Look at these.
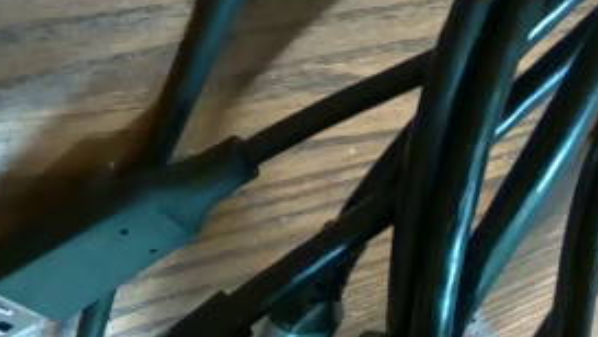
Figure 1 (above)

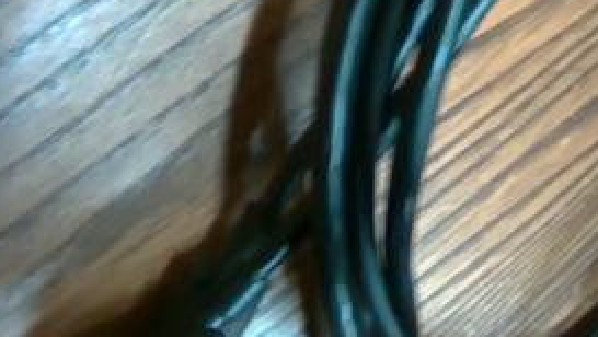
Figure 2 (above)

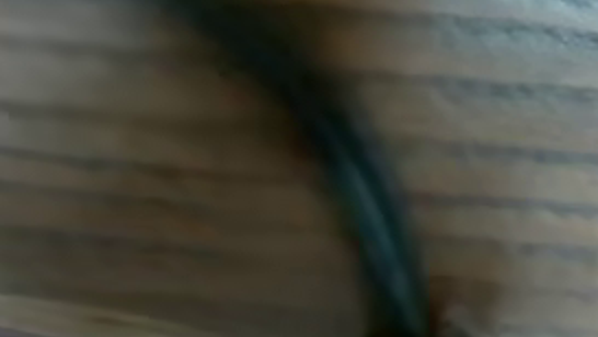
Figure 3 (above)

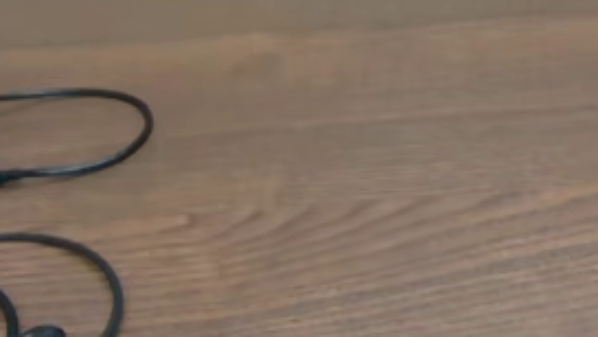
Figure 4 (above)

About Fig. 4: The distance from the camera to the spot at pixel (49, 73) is 23 inches.
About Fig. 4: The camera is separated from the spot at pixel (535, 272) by 13 inches.
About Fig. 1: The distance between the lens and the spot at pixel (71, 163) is 4 inches.
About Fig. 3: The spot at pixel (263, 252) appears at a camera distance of 4 inches.
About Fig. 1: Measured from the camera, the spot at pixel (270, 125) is 5 inches away.
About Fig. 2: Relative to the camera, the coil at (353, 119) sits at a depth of 4 inches.
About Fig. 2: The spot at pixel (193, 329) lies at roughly 5 inches from the camera.
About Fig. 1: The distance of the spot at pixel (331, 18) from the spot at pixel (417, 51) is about 1 inch.
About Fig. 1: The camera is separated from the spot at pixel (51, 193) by 4 inches.
